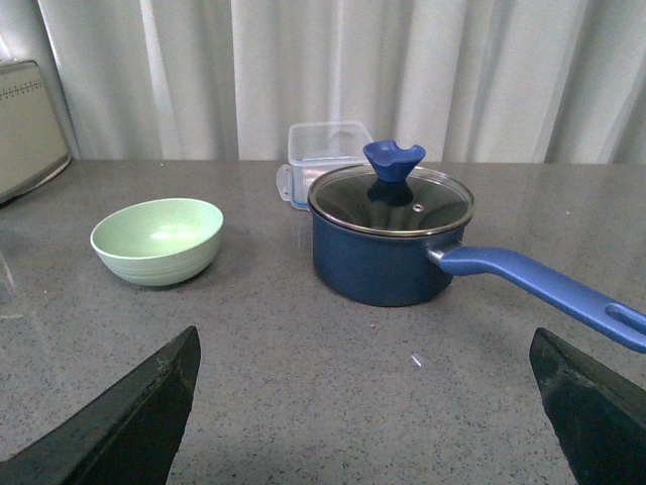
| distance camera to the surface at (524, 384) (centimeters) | 32.2 |
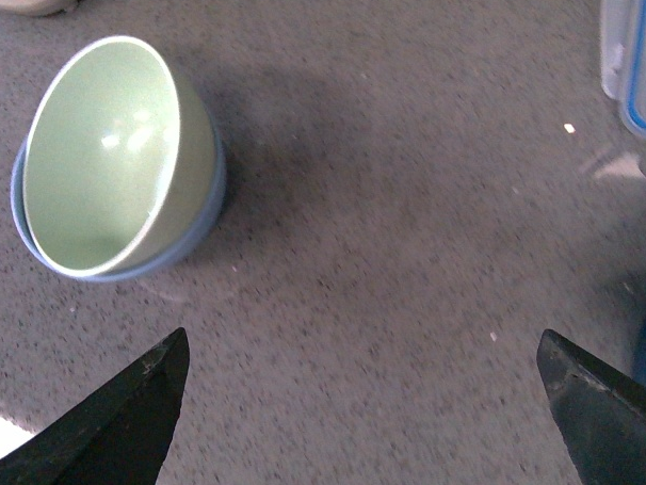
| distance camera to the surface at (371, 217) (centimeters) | 28.5 |
